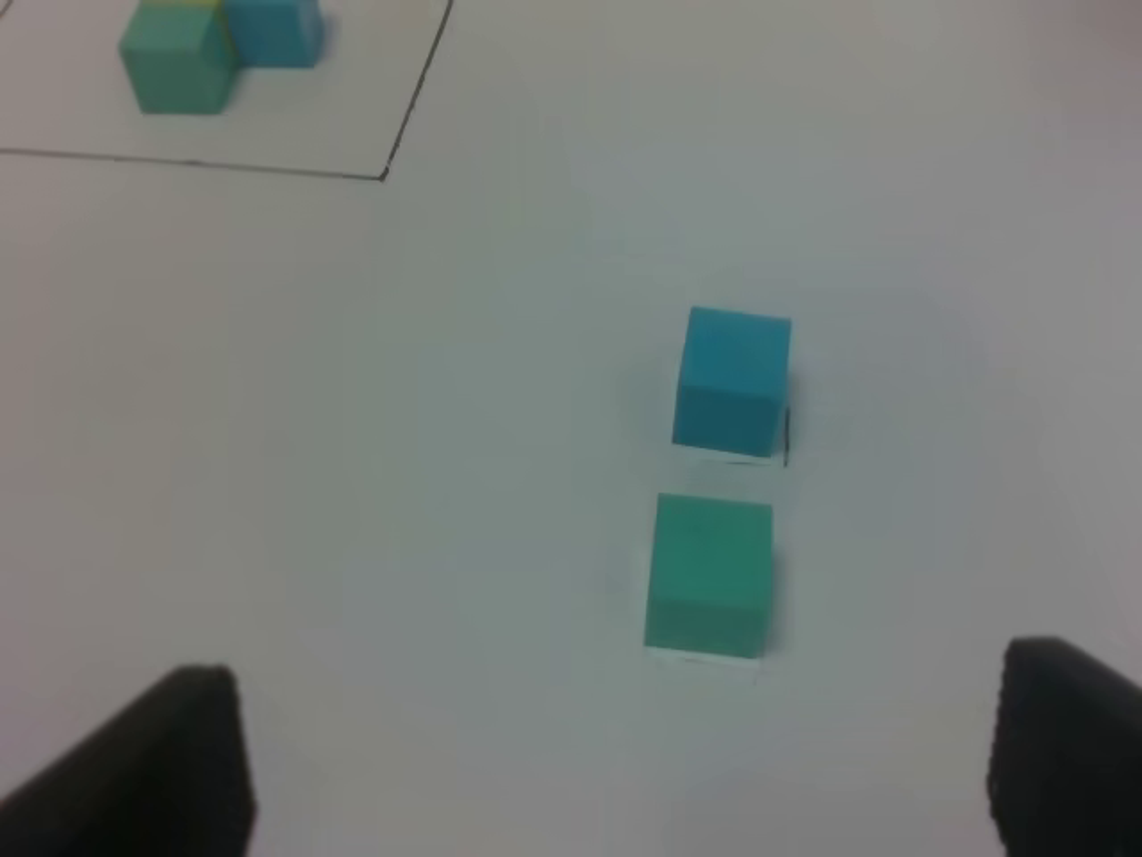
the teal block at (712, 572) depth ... 36 cm
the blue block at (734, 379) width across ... 4 cm
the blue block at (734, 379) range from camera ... 41 cm
